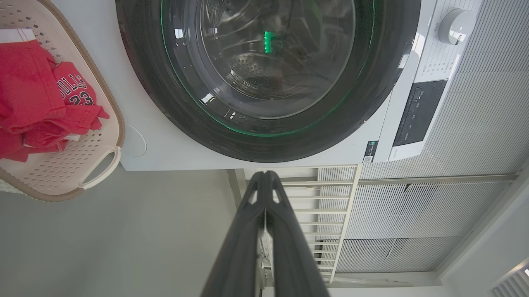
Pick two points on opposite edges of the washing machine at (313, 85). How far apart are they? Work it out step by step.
True span ≈ 64.8 cm
Edge pixels: (122, 85), (449, 85)
Span in the image = 449 − 122 = 327 px
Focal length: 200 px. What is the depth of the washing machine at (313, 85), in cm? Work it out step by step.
Depth = focal length × true span ÷ span in the image = 200 × 64.8 ÷ 327 = 39.6 cm
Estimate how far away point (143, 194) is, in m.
0.65
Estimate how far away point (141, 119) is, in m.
0.45
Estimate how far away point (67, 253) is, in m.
0.41
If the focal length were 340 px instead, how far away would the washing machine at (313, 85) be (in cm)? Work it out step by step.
Depth = focal length × true span ÷ span in the image = 340 × 64.8 ÷ 327 = 67.4 cm
